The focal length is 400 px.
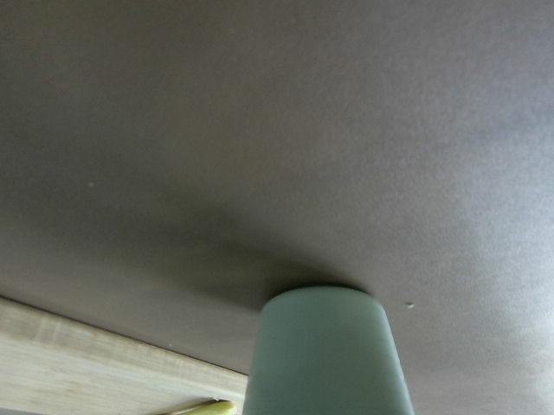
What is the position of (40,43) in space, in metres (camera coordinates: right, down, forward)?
(-0.049, -0.033, 0.082)

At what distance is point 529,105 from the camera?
91mm

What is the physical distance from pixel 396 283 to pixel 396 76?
0.342ft

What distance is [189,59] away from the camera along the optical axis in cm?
8.4

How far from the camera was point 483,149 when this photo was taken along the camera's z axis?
10.2 cm

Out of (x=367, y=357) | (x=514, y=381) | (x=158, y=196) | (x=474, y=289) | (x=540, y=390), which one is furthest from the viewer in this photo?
(x=540, y=390)

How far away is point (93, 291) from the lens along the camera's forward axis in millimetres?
184

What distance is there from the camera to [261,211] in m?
0.128

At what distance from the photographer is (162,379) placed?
25.2 centimetres

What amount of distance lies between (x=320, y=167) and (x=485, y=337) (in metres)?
0.172

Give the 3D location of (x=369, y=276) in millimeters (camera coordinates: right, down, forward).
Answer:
(37, 28, 163)

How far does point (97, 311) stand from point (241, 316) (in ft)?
0.241

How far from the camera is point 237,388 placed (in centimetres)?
29.2

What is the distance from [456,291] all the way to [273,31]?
5.58 inches

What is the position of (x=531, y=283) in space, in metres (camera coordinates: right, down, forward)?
(0.104, 0.032, 0.164)

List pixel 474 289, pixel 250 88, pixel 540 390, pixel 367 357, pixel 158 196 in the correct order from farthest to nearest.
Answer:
pixel 540 390 → pixel 474 289 → pixel 367 357 → pixel 158 196 → pixel 250 88

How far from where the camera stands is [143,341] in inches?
9.51

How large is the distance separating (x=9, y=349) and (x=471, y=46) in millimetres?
242

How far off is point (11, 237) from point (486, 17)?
16.0 centimetres

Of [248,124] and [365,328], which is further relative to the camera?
[365,328]

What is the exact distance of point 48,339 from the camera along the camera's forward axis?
0.661 ft

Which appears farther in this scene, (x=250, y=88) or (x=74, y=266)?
(x=74, y=266)

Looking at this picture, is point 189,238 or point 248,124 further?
point 189,238
